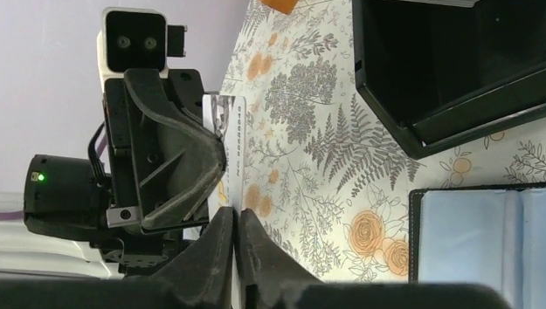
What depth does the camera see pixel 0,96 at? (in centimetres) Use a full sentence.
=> The distance from the camera to pixel 0,96 is 60.4 centimetres.
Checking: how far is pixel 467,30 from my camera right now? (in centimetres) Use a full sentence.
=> Pixel 467,30 appears at a camera distance of 29.1 centimetres.
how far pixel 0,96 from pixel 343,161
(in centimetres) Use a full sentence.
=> The distance from pixel 0,96 to pixel 343,161 is 58.8 centimetres.
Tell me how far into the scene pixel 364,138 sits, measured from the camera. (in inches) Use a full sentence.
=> The depth of pixel 364,138 is 14.2 inches.
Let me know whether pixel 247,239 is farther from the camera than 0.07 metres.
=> yes
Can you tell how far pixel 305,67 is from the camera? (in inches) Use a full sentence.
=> From the viewpoint of this photo, pixel 305,67 is 18.9 inches away.
